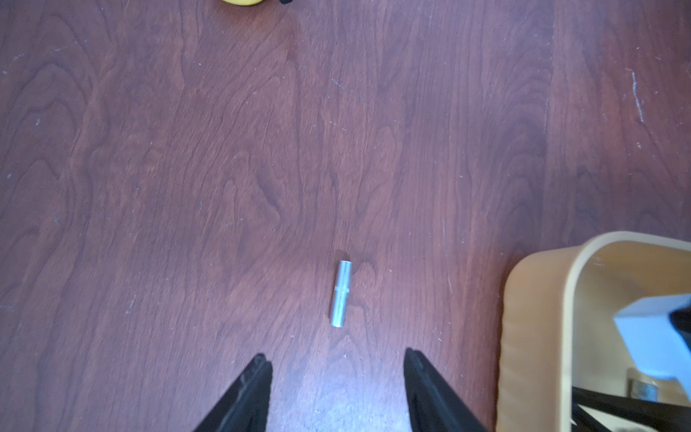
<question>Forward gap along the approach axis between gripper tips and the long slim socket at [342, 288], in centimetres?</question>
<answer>~8.1 centimetres</answer>
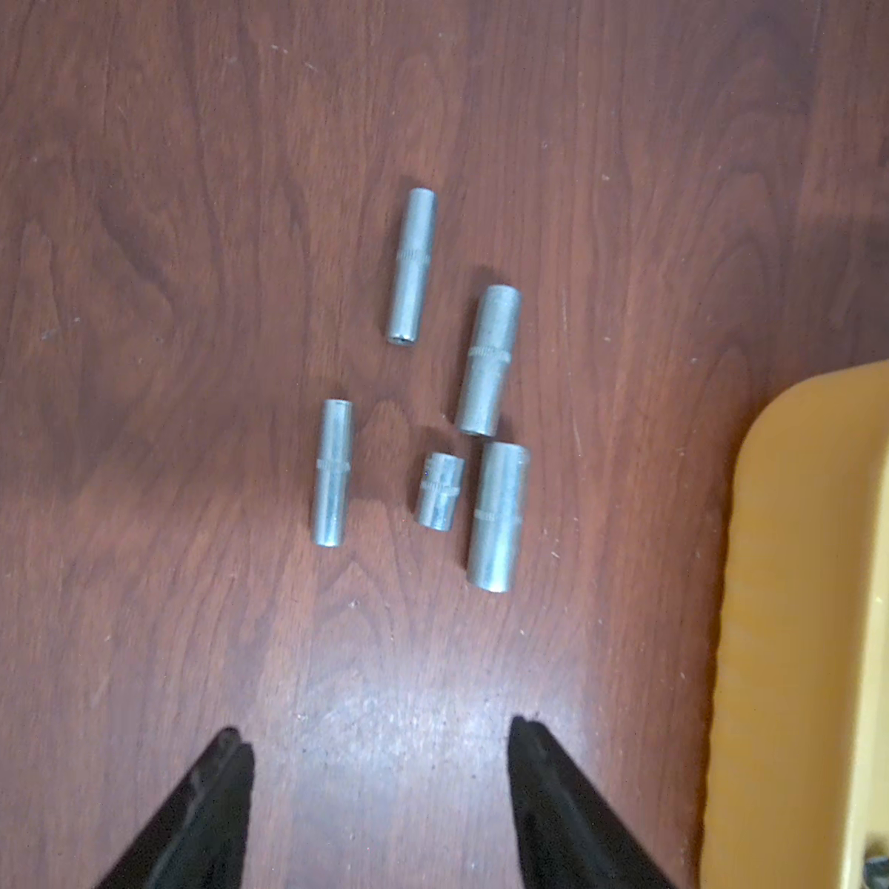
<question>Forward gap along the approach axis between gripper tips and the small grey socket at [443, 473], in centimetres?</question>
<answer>~8.7 centimetres</answer>
